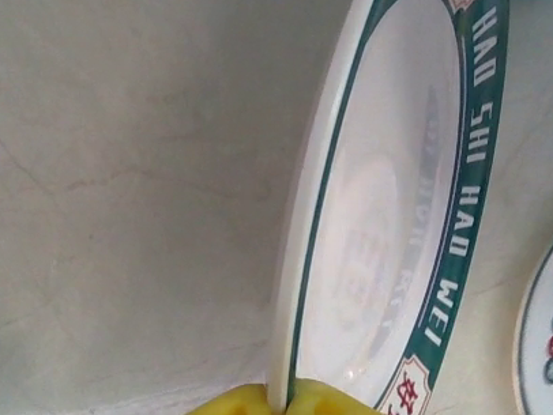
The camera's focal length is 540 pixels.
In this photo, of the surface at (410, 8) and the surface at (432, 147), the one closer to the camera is the surface at (410, 8).
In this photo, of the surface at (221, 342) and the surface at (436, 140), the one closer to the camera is the surface at (436, 140).
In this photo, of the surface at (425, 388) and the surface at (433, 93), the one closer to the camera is the surface at (433, 93).
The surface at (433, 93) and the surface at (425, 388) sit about 11 centimeters from each other.
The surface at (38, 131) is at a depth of 21 centimeters.
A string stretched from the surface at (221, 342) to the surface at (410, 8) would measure 16 centimeters.
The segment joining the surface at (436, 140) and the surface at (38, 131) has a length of 15 centimeters.
